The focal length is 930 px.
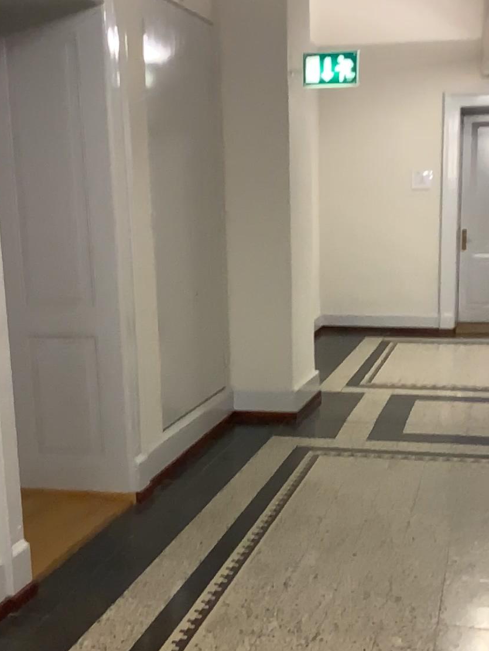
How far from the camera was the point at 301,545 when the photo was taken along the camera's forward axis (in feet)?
13.0

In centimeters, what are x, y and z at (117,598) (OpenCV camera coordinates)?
(-48, 103, 347)

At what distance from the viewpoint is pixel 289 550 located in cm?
390

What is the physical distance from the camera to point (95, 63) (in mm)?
4344

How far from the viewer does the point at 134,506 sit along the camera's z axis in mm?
4488

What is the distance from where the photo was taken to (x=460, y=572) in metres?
3.63

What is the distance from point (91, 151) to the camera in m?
4.41

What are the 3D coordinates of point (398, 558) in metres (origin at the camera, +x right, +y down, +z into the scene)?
(0.64, 0.97, 3.78)

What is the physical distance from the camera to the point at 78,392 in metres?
4.60

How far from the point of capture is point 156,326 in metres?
4.94

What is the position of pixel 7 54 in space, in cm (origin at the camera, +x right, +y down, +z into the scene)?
(-109, -125, 444)

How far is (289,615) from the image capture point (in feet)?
10.8
